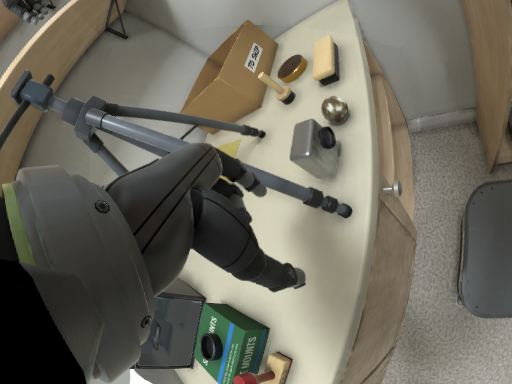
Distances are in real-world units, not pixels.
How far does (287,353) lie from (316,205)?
0.211 meters

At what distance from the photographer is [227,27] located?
62.9 centimetres

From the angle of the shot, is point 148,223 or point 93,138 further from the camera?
point 93,138

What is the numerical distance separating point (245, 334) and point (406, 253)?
1.760 ft

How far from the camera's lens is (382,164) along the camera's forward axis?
1.826 feet

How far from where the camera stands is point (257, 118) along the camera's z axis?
513mm

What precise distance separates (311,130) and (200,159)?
0.196m

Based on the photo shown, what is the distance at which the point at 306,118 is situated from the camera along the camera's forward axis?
1.223 feet

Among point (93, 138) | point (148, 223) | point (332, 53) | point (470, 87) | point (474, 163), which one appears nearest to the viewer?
point (148, 223)

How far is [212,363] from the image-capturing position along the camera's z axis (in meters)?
0.261

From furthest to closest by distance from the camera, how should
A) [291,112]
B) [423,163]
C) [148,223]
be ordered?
1. [423,163]
2. [291,112]
3. [148,223]

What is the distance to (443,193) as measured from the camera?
0.700 meters

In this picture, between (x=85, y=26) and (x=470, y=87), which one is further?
(x=470, y=87)

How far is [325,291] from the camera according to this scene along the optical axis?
0.236 m

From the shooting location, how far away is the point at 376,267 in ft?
0.999

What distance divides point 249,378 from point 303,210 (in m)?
0.245

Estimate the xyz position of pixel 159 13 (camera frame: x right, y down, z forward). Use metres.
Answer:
(-0.379, -0.701, 0.562)

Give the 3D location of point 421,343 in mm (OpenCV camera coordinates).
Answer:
(700, 641, 536)

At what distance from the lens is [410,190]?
759 mm

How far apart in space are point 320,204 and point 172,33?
0.911 metres

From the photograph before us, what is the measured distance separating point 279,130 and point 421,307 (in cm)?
92.2

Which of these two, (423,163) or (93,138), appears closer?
(93,138)

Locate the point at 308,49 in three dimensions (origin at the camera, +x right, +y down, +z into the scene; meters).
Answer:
(0.135, -0.367, 0.450)
